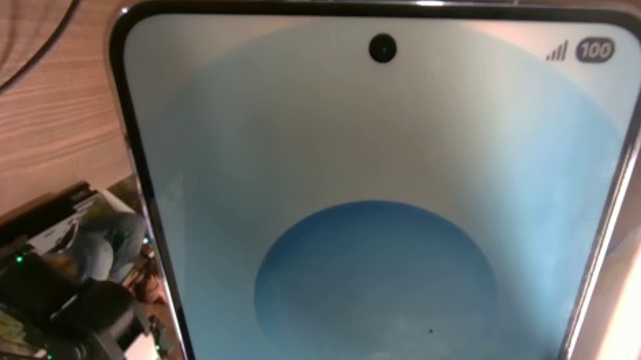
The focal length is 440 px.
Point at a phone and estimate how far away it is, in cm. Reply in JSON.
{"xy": [382, 146], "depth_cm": 6.2}
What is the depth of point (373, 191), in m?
0.065
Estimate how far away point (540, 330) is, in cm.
7.5
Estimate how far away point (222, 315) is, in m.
0.076
